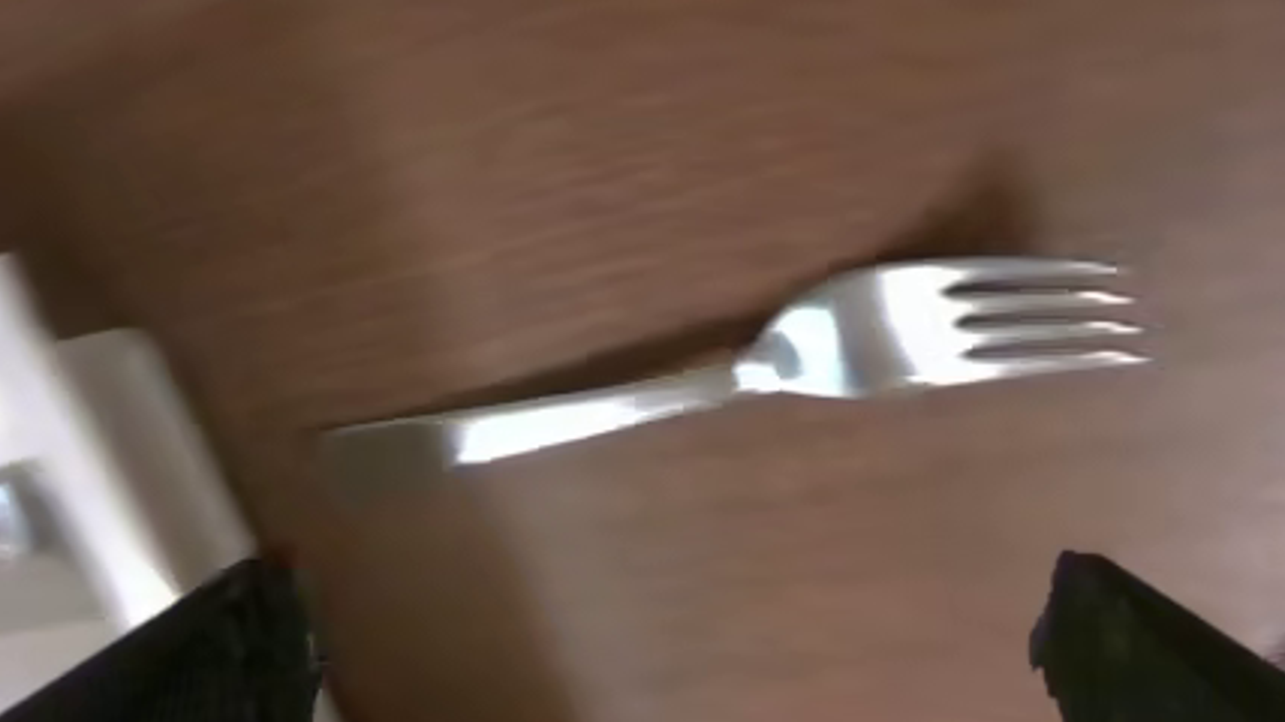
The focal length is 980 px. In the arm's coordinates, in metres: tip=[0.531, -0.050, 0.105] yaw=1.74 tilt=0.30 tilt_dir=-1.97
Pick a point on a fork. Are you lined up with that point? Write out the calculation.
Fork: pixel (955, 320)
Going straight down, the gripper lands at: (816, 275)
Offset right in the image ≈ 0.027 m
Offset up in the image ≈ -0.007 m
Image right, in the arm's axes = (cos(yaw), sin(yaw)) = (cos(1.74), sin(1.74)) = (-0.168, 0.986)
Image up, in the arm's axes = (-sin(yaw), cos(yaw)) = (-0.986, -0.168)
Move = offset right * image right + offset up * image up = 0.027 * (-0.168, 0.986) + (-0.007) * (-0.986, -0.168) = (0.002, 0.028) m
New position = tip + move = (0.531, -0.050) + (0.002, 0.028) = (0.533, -0.022) m
Distance to move = sqrt(0.002^2 + 0.028^2) = 0.028 m
Lined up (within 0.02 m)? 0.028 >= 0.02, so no
